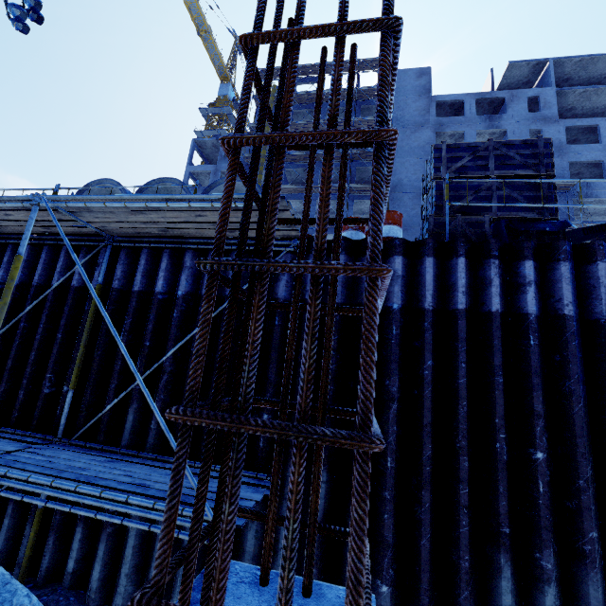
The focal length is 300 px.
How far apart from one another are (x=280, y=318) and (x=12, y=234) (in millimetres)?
6745

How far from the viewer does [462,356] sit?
469cm

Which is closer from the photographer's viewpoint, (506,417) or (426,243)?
(506,417)

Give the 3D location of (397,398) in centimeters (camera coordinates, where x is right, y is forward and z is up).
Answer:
(147, 472, -148)

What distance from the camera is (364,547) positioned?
64 centimetres

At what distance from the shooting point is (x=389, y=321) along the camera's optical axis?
5.06m

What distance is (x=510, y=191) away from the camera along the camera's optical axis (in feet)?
19.9

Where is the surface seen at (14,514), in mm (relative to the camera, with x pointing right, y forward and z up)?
(-5144, 5406, -3776)

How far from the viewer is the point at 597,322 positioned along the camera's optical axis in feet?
14.9

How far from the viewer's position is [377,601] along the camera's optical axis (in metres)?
4.20

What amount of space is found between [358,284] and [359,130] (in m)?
4.59

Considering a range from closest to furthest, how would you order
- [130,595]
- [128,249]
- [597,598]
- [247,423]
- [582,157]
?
[247,423]
[597,598]
[130,595]
[128,249]
[582,157]

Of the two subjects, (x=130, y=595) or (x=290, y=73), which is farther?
(x=130, y=595)

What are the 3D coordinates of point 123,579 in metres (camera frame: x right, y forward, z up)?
(-2.84, 4.79, -4.38)

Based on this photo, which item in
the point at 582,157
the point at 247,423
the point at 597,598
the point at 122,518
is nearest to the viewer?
the point at 247,423

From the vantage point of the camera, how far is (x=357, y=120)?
3259 centimetres

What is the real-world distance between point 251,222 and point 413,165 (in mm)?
32195

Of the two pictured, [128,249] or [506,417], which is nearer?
[506,417]

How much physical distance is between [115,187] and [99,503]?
21.5ft

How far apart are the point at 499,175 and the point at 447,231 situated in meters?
2.09

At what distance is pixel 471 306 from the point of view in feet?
16.3

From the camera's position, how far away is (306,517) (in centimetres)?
468

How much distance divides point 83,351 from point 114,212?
2.72 m
